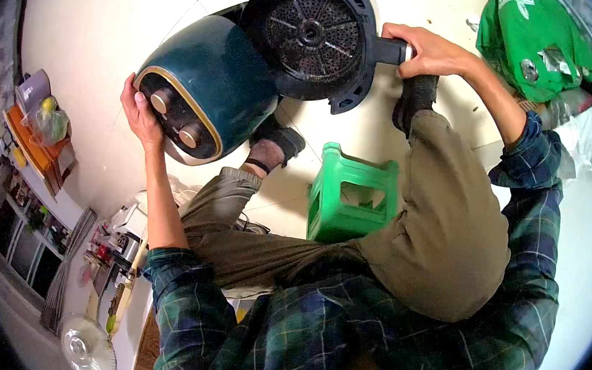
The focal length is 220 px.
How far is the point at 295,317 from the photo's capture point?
9.13 inches

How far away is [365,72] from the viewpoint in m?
0.279

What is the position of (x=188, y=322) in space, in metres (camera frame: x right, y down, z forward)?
(-0.132, 0.171, 0.208)

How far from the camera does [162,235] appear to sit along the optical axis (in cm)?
30.7

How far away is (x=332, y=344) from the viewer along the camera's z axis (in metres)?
0.175

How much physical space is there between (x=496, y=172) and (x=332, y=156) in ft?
1.548

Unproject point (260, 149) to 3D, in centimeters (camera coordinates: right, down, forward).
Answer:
(-9.6, -9.4, 58.2)

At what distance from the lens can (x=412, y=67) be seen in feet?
0.710

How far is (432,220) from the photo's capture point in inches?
6.02

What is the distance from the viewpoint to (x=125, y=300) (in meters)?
0.830

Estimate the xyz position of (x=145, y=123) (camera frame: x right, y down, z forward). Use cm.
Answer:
(-25.5, -9.8, 29.6)

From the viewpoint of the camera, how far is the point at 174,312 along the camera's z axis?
21.4 centimetres

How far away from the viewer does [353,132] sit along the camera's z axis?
26.66 inches

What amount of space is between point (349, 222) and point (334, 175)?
5.52 inches
